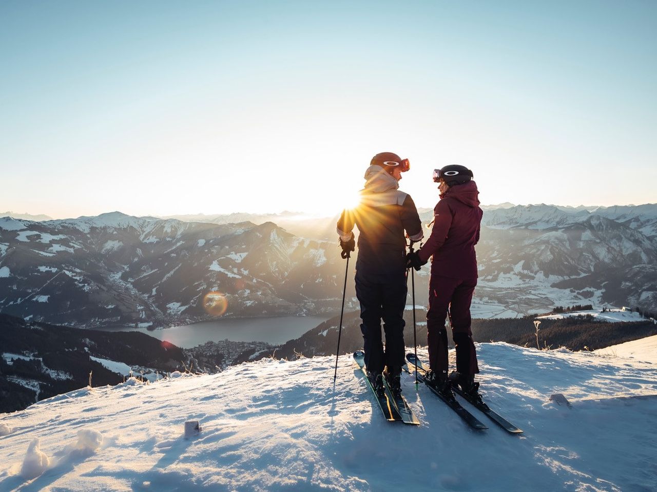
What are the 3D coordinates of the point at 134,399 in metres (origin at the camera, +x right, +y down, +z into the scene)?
(-3.88, 3.07, 6.94)

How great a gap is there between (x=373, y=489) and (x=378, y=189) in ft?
13.4

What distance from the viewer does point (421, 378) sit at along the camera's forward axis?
5.97 m

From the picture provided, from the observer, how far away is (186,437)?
3.99 meters

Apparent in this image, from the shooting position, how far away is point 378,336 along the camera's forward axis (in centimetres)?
567

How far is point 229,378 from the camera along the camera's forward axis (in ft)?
24.9

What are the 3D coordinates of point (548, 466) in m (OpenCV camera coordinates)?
(2.15, 2.15, 3.39)

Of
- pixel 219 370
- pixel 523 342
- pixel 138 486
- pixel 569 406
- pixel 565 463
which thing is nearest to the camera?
pixel 138 486

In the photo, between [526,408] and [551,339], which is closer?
[526,408]

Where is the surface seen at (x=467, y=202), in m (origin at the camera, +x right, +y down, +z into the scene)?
(2.26, -0.70, 5.63)

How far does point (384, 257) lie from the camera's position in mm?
5539

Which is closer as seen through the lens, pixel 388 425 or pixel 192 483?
pixel 192 483

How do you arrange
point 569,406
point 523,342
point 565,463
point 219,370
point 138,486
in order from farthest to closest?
point 523,342, point 219,370, point 569,406, point 565,463, point 138,486

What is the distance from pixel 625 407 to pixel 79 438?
263 inches

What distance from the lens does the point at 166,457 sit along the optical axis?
346 cm

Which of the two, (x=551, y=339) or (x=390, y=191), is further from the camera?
(x=551, y=339)

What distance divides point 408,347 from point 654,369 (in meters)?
5.40

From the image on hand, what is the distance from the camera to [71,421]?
19.5 feet

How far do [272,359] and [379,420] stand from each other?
250 inches

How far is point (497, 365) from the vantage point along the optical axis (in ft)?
23.0

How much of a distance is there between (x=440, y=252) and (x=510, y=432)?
271 cm

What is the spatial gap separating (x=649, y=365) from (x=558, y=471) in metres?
6.17

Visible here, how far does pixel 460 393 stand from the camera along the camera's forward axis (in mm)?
5227
